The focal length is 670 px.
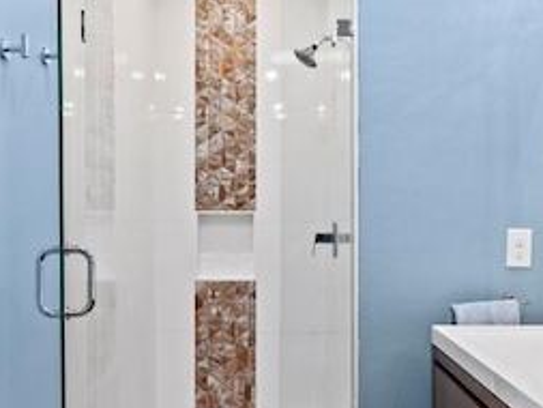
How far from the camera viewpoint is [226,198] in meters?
3.67

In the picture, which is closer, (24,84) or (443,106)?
(24,84)

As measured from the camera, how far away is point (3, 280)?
1.65 m

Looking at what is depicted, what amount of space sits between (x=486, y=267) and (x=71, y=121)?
1346 millimetres

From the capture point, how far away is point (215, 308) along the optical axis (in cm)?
365

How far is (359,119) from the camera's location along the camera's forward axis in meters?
2.15

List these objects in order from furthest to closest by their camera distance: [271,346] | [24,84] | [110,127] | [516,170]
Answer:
[271,346] > [110,127] > [516,170] > [24,84]

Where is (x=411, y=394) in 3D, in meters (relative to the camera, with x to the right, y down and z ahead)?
(0.45, 0.61, 2.09)

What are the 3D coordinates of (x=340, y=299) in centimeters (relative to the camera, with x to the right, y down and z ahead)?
(24, 34, 233)

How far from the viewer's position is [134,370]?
3.09m

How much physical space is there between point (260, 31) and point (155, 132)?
80 cm

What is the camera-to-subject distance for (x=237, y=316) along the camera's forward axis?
144 inches

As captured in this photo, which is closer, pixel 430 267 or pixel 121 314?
pixel 430 267

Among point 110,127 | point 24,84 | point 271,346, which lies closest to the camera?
point 24,84

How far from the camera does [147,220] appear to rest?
349 centimetres

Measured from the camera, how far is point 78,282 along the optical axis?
2.14m

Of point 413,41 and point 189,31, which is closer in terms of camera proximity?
point 413,41

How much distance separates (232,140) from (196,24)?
660mm

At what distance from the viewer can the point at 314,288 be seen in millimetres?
2548

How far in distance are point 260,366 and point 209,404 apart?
1.16ft

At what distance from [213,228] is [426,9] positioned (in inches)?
75.0

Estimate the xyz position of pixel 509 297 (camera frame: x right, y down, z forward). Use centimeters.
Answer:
(77, 30, 212)

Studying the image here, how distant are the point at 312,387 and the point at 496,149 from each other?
3.73 ft
